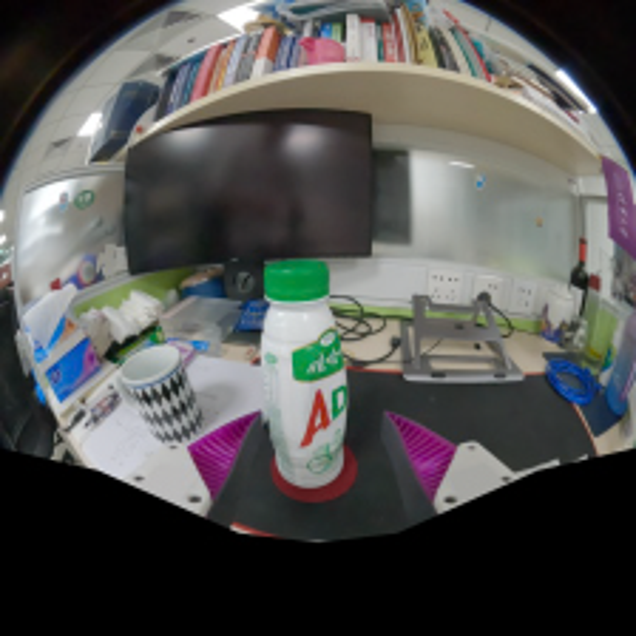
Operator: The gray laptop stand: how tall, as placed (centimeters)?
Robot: 7.0 cm
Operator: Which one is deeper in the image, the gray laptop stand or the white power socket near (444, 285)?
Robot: the white power socket
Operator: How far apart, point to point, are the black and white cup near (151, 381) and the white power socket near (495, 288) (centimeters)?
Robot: 66.0 cm
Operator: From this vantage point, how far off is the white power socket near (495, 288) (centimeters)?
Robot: 48.0 cm
